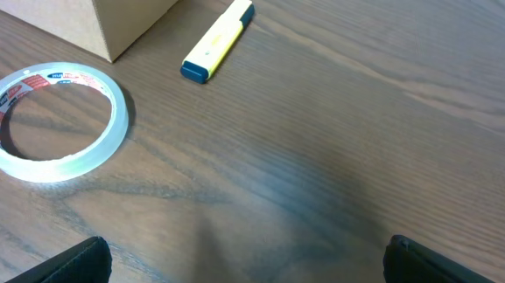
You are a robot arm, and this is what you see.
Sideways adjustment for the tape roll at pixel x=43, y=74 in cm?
Something like 15.2 cm left.

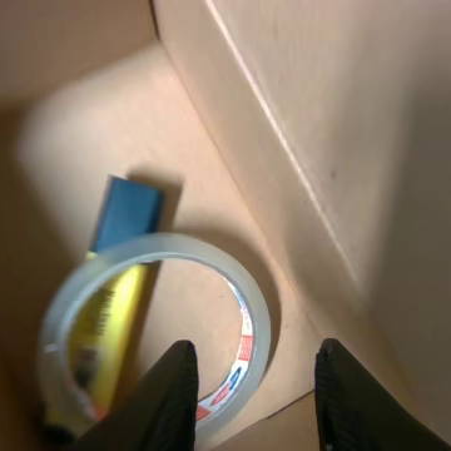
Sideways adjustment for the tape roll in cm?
Something like 4.1 cm left.

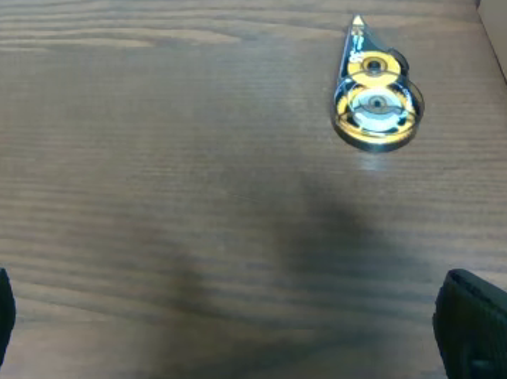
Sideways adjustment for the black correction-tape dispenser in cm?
Something like 8.5 cm right.

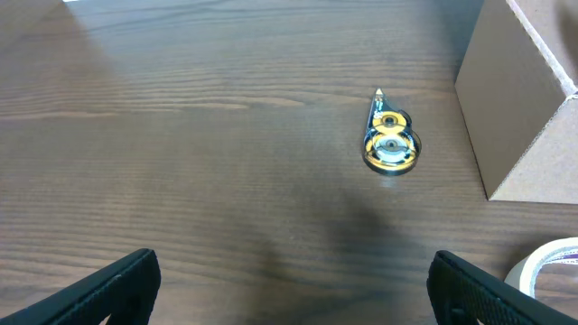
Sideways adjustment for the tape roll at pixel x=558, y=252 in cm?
Something like 15.6 cm right.

